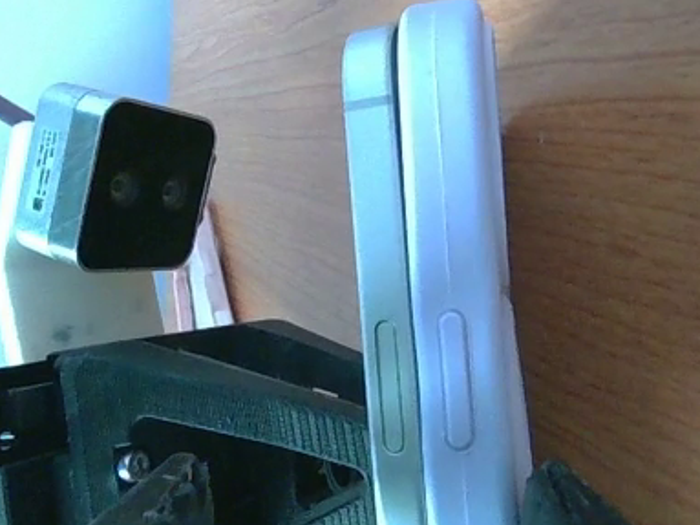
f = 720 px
**Tell me how far into the scene the white case at (456,282) sits, measured from the camera.
(A) 98 millimetres (B) 36 millimetres (C) 21 millimetres (D) 59 millimetres**
(A)

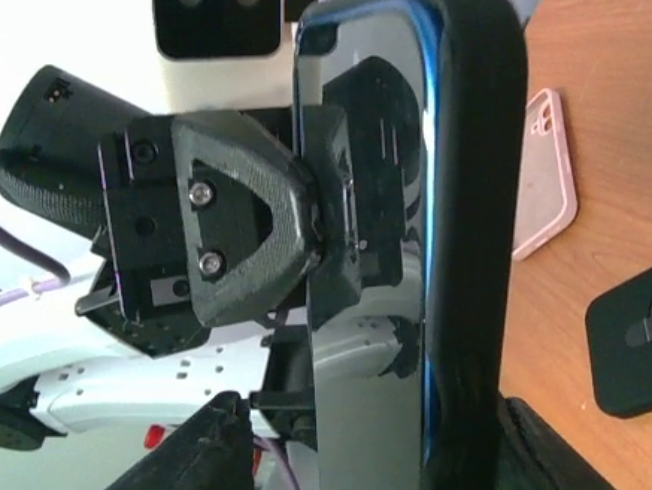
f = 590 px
**Tell me how far into the scene the black phone case at (476,236) sits, measured from the camera.
(A) 70 millimetres (B) 39 millimetres**
(A)

